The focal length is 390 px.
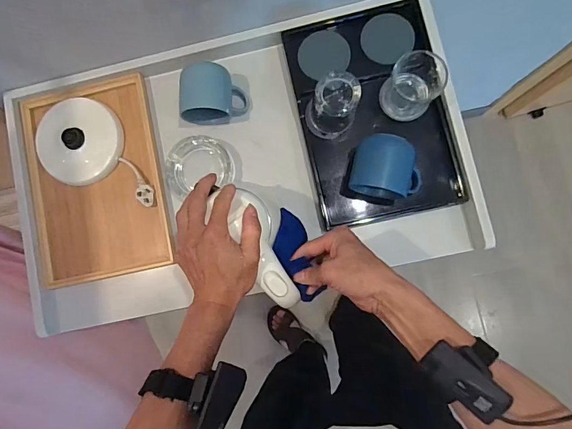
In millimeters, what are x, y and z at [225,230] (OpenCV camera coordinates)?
(-68, 18, 427)

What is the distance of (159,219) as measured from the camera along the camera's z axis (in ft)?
2.102

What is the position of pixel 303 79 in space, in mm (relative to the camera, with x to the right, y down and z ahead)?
(27, -221, 635)

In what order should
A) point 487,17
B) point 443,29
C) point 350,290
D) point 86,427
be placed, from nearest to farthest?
point 350,290 → point 86,427 → point 487,17 → point 443,29

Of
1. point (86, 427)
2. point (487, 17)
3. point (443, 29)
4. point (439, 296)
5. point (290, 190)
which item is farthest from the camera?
point (439, 296)

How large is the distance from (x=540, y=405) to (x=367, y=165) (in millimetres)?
340

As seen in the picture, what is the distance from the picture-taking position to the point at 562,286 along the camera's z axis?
1.556 metres

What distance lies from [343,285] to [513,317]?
4.501 ft

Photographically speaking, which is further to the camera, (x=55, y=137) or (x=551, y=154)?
(x=551, y=154)

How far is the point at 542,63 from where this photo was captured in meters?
1.182

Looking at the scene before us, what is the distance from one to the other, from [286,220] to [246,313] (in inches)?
38.64

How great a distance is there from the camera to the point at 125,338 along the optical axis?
0.980 meters

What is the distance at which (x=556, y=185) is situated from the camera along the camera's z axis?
1561 millimetres

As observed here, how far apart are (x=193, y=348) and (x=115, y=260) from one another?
1.044 ft

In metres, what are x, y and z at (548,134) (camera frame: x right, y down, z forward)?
(0.992, -0.305, 1.548)

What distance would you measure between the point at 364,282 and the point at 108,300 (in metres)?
0.467

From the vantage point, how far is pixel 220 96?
0.603m

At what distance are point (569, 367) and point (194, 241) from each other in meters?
1.692

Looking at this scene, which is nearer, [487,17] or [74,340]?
[74,340]

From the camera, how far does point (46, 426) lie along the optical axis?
81.0 centimetres

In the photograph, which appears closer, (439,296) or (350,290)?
(350,290)

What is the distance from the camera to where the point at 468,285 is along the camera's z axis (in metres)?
1.478

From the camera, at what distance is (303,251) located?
0.471 metres
